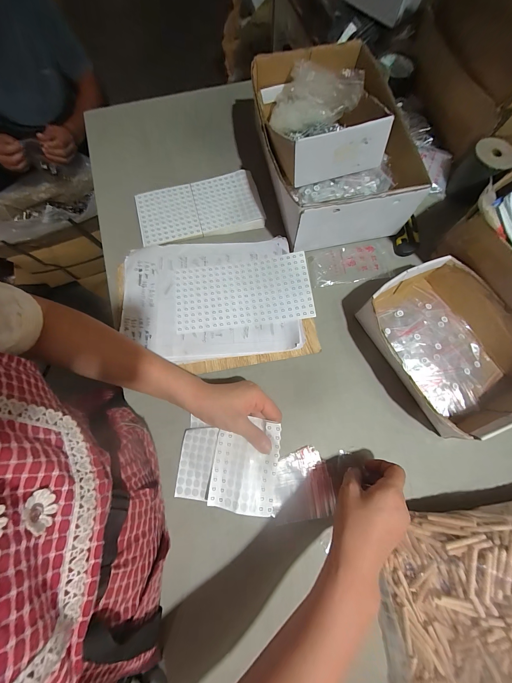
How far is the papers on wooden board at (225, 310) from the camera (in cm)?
44.3
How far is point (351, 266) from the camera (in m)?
0.465
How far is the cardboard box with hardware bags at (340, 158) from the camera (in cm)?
47.0
